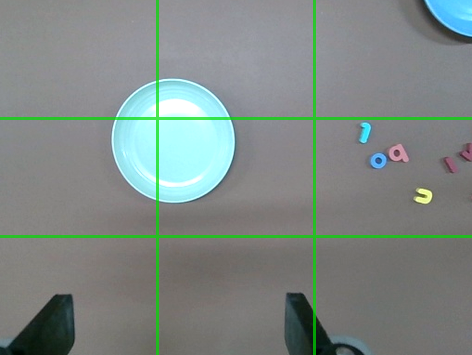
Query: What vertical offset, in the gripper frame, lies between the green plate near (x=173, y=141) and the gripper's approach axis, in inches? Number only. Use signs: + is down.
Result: -2.5
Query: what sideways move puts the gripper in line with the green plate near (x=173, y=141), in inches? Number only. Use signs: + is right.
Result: -1.5
